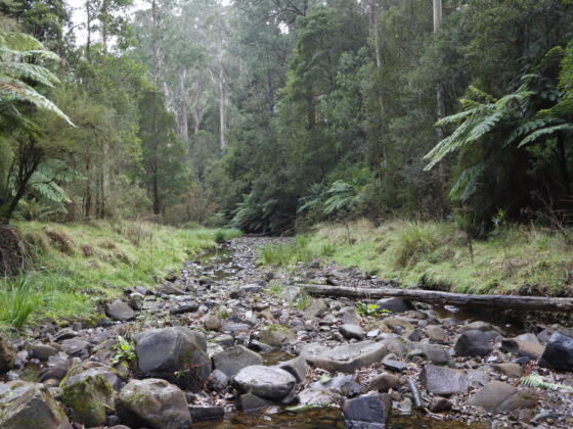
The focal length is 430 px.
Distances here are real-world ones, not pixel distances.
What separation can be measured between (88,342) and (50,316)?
42.0 inches

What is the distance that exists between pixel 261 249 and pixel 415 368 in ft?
33.2

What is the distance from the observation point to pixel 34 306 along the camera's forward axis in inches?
202

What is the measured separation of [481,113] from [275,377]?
5929 millimetres

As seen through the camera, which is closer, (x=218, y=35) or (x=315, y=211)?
(x=315, y=211)

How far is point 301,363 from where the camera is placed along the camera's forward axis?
12.7 ft

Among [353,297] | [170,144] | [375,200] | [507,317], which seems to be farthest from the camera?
[170,144]

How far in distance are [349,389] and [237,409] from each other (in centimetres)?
89

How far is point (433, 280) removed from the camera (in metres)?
6.50

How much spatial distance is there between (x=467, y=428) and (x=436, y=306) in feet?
10.9

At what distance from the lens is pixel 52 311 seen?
535 cm

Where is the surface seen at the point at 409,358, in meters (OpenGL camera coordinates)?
(1.14, -1.33, -4.04)

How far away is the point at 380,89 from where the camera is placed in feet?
48.2

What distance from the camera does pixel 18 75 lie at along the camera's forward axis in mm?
6557

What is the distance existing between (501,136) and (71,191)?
386 inches

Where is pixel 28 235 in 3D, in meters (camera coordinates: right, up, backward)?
(-4.15, -0.34, -6.94)

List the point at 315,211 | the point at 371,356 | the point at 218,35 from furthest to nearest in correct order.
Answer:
1. the point at 218,35
2. the point at 315,211
3. the point at 371,356

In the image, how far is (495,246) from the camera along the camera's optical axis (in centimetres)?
673

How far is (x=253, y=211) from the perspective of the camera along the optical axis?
26580 millimetres

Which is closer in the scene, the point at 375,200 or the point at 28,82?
the point at 28,82

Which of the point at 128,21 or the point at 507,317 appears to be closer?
the point at 507,317

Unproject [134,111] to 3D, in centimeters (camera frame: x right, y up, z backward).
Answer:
(-707, 478, -2015)

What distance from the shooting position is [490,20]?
851cm
